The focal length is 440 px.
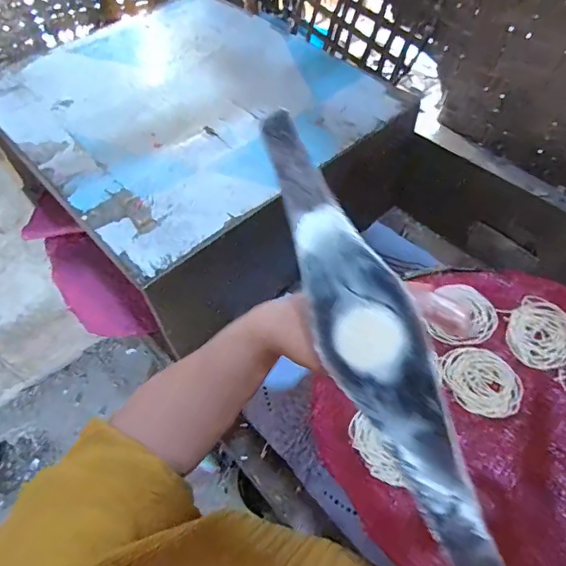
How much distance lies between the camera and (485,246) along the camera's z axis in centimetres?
79.9

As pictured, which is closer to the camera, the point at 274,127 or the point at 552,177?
the point at 274,127

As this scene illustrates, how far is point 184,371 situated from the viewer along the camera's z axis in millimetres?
356

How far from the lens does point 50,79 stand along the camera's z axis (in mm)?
760

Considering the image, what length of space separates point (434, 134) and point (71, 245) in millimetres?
754

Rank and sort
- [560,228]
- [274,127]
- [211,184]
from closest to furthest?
[274,127] < [211,184] < [560,228]

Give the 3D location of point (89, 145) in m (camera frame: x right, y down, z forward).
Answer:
(-0.293, -0.209, 0.660)

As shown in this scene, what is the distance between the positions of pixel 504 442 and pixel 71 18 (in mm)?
1190

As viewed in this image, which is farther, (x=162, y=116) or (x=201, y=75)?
(x=201, y=75)

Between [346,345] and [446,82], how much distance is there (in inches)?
30.55

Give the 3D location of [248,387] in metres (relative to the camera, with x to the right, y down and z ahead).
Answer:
(-0.029, 0.087, 0.365)

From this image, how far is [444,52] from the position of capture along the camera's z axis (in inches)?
32.13

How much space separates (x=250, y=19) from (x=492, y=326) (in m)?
0.755

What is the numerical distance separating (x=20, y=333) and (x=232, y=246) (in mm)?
1018

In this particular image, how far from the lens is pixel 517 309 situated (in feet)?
1.652

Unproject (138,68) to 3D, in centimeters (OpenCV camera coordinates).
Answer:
(-26.5, -39.4, 79.4)

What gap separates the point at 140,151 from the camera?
2.147 feet

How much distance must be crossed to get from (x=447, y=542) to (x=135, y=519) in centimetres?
19.2

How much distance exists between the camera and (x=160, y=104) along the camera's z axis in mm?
715

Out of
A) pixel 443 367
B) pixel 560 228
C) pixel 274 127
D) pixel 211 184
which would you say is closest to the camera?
pixel 274 127

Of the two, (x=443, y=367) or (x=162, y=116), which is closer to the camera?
(x=443, y=367)

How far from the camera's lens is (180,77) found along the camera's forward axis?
0.770 metres

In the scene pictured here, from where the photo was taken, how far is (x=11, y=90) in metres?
0.750
